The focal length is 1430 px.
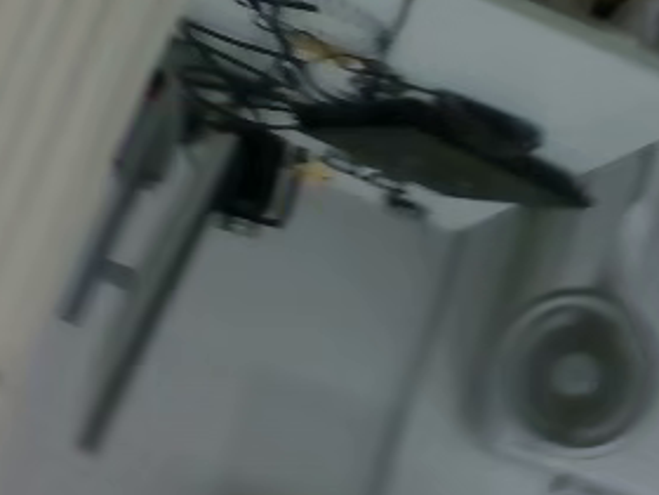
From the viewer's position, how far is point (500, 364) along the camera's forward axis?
116.06 inches

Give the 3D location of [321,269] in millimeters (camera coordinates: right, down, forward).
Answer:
(-19, 52, 3337)

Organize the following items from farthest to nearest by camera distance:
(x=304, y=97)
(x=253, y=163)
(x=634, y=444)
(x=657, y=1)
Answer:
(x=634, y=444)
(x=253, y=163)
(x=304, y=97)
(x=657, y=1)

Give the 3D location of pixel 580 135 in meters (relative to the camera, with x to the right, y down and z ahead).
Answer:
(0.278, -0.124, 1.568)

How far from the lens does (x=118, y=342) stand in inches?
83.08

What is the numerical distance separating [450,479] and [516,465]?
0.513 ft

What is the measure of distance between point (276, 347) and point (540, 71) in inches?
80.57

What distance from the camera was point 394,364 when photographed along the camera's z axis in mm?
3367

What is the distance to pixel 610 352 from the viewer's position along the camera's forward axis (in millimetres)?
2897

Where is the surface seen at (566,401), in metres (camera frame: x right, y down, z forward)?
(0.493, 0.323, 2.975)

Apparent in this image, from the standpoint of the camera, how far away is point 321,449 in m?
3.381

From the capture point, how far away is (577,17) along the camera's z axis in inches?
48.21

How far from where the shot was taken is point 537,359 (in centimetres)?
295.5

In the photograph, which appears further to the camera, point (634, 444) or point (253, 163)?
point (634, 444)

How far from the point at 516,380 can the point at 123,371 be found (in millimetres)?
1113

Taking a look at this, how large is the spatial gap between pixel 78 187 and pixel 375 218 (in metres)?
2.531

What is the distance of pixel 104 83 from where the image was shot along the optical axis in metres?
0.793

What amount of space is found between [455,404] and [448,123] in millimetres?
1685

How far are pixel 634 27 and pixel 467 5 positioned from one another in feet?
0.488

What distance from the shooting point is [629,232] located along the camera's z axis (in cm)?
290.6

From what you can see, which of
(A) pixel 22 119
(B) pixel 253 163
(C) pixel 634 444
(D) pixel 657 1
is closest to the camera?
(A) pixel 22 119

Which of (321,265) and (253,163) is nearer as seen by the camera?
(253,163)

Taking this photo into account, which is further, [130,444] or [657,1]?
[130,444]
